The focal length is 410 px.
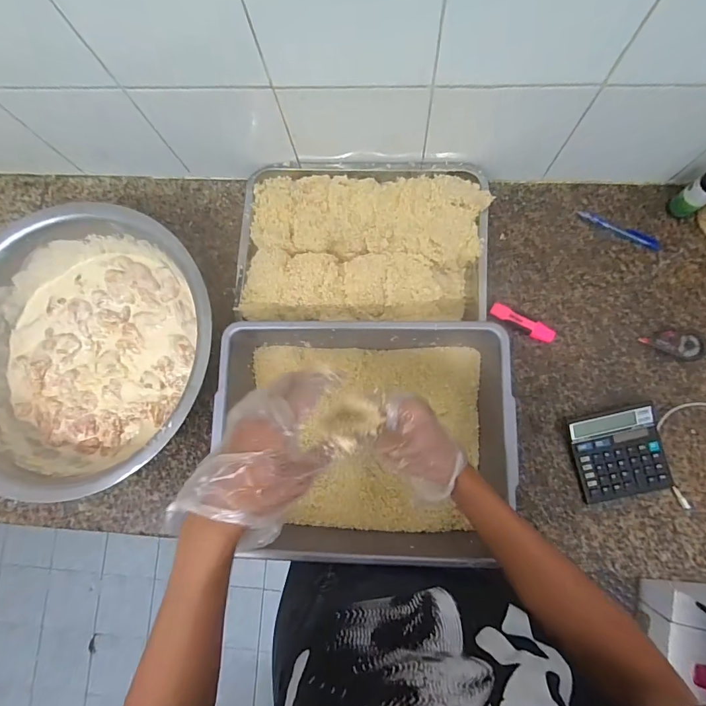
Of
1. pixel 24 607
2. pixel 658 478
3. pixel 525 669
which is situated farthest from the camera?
pixel 24 607

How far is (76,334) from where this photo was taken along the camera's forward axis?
0.655 m

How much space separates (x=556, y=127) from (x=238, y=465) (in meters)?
0.647

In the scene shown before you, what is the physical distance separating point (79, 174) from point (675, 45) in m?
0.938

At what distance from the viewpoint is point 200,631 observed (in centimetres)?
32.2

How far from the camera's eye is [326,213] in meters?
0.655

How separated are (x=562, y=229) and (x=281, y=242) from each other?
461 millimetres

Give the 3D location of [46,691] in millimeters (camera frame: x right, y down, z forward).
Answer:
(-1138, 1259, 1499)

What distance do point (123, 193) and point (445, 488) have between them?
29.17 inches

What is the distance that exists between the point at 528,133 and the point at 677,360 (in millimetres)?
418

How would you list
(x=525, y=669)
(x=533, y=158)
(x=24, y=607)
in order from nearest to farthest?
(x=525, y=669), (x=533, y=158), (x=24, y=607)

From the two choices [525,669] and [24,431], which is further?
[24,431]

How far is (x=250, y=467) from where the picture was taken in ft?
1.045

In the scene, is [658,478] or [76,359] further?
[76,359]

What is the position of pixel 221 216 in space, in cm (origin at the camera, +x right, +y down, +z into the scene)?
(-23.3, -24.2, 72.6)

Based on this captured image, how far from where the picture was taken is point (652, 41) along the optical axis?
1.678ft

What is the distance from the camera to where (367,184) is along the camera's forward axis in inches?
25.72

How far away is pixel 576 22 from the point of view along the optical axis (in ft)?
1.696

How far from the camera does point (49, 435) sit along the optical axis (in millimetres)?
640

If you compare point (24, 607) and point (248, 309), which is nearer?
point (248, 309)

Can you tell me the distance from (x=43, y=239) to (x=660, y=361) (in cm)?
96.4

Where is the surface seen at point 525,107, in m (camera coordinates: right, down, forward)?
(0.254, -0.362, 0.603)

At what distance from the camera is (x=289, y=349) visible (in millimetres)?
624
